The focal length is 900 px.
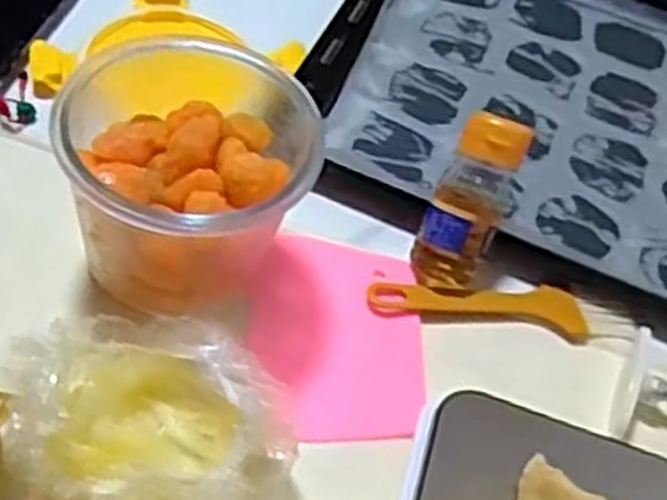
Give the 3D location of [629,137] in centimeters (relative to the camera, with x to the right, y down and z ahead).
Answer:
(18.8, -7.1, 64.3)

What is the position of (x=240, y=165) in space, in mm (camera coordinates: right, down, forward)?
(-44, -39, 419)

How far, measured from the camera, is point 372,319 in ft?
1.639

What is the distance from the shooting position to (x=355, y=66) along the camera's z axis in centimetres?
62.6

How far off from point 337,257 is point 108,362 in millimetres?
154

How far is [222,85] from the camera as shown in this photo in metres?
0.523

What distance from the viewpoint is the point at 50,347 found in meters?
0.382

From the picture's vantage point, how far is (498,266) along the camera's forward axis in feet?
1.779

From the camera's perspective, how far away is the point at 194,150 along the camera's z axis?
42.8 cm

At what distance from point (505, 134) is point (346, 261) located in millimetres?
105

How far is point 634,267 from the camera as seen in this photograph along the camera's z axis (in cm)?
56.6

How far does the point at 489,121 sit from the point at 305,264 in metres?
0.120

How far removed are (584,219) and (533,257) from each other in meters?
0.054

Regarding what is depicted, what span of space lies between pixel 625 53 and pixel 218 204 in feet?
1.339

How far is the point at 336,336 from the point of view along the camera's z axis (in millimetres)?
490

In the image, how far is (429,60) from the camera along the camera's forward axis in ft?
2.141

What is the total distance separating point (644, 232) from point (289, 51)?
0.248 meters

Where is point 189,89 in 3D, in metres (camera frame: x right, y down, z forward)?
(-0.084, -0.091, 0.516)
